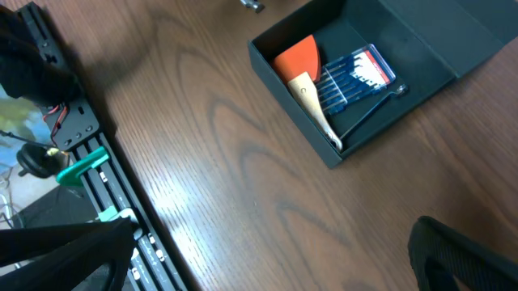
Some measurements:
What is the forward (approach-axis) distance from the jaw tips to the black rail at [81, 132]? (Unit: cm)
29.2 cm

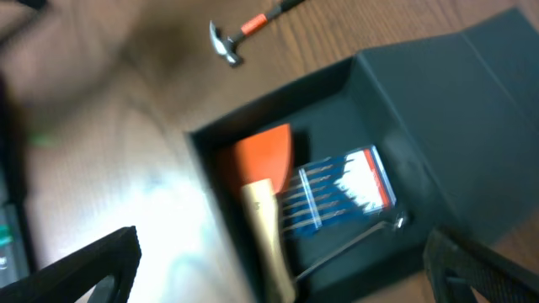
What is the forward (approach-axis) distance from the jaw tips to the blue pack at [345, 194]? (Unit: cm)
18.2 cm

